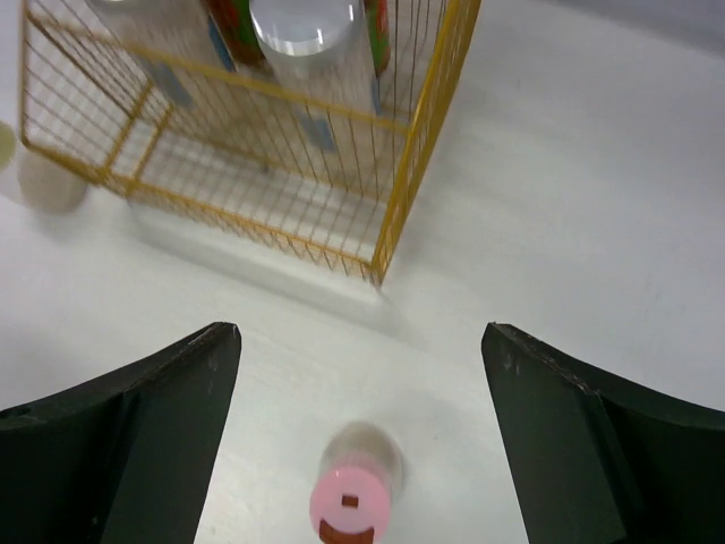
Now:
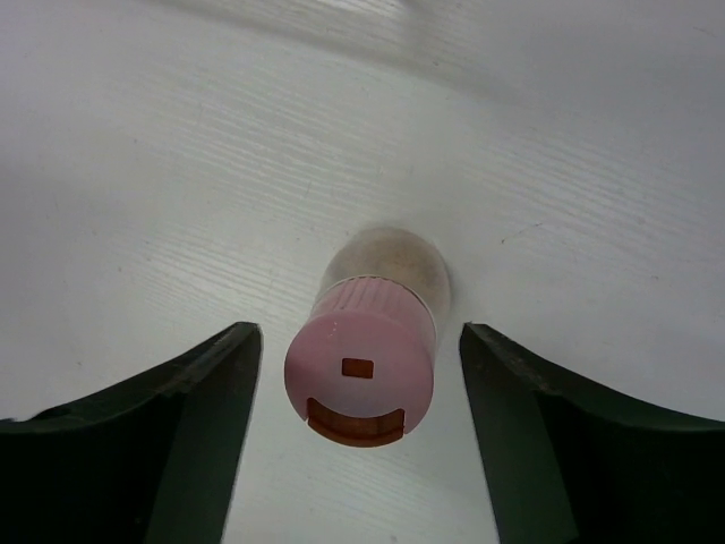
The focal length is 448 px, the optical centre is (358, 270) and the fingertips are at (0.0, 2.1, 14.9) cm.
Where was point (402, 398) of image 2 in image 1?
[374, 520]
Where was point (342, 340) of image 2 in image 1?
[342, 483]
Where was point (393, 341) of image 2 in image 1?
[370, 485]
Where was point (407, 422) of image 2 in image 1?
[375, 536]
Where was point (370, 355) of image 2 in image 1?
[358, 493]
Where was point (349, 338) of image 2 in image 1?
[346, 482]
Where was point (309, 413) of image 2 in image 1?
[320, 529]
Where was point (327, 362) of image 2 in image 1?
[333, 497]
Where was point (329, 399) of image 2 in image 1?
[332, 520]
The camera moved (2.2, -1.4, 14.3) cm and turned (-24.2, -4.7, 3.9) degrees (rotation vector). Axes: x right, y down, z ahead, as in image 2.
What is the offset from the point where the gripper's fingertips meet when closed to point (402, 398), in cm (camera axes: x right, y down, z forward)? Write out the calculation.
Same point in image 1: (374, 520)
Lens distortion: small
With the camera's turn undone = (374, 520) rotated by (24.2, 4.7, -3.9) degrees = (416, 307)
Disparity in y = 307 − 398 = -91 px
Pixels from centre = 307 − 270 = 37 px
Depth = (focal length × move down − pixels from centre × move ahead) ÷ disparity = (448 × (-1.4) − 37 × 14.3) ÷ (-91) = (-627.2 − 529.1) ÷ (-91) = -1156.3 ÷ (-91) = 12.7 cm
Right of the camera = (x − centre x) × depth ÷ focal length = (402 − 358) × 12.7 ÷ 448 = 1.2 cm
Down from the camera = (y − centre y) × depth ÷ focal length = (398 − 270) × 12.7 ÷ 448 = 3.6 cm
From the fingertips = (right, down, depth) − fingertips = (1.2, 3.6, 12.7) − (0.0, 2.1, 14.9) = (1.2, 1.5, -2.2) cm
Between the fingers? maybe
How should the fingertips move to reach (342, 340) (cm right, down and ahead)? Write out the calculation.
Same point in image 1: (342, 483)
Lens distortion: small
With the camera's turn undone = (342, 483) rotated by (24.2, 4.7, -3.9) degrees = (386, 279)
Disparity in y = 279 − 340 = -61 px
Pixels from centre = 279 − 270 = 9 px
Depth = (focal length × move down − pixels from centre × move ahead) ÷ disparity = (448 × (-1.4) − 9 × 14.3) ÷ (-61) = (-627.2 − 128.7) ÷ (-61) = -755.9 ÷ (-61) = 12.4 cm
Right of the camera = (x − centre x) × depth ÷ focal length = (342 − 358) × 12.4 ÷ 448 = -0.4 cm
Down from the camera = (y − centre y) × depth ÷ focal length = (340 − 270) × 12.4 ÷ 448 = 1.9 cm
From the fingertips = (right, down, depth) − fingertips = (-0.4, 1.9, 12.4) − (0.0, 2.1, 14.9) = (-0.4, -0.2, -2.5) cm
Between the fingers? no
